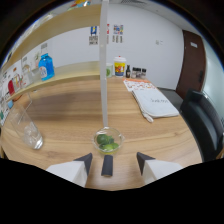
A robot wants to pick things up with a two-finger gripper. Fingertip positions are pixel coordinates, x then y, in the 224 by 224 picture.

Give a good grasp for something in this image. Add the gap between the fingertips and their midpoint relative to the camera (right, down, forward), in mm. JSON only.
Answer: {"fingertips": [[89, 146], [124, 154]], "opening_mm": 83, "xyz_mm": [-13, 86, 183]}

